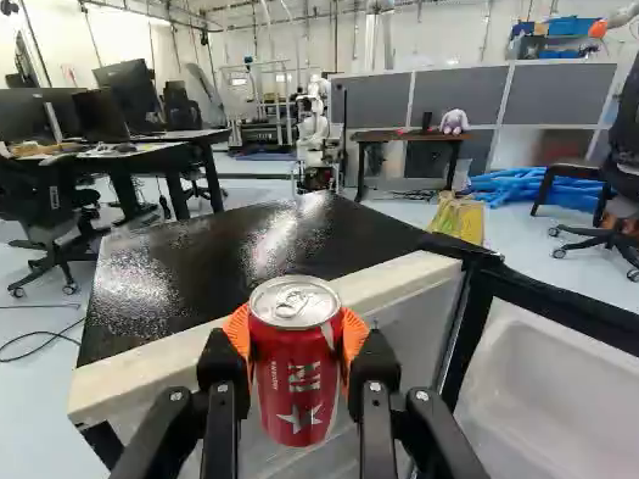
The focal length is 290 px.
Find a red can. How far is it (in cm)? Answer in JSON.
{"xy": [295, 324], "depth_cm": 15.9}
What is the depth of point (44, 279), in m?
2.038
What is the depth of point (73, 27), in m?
4.819
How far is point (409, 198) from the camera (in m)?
3.263
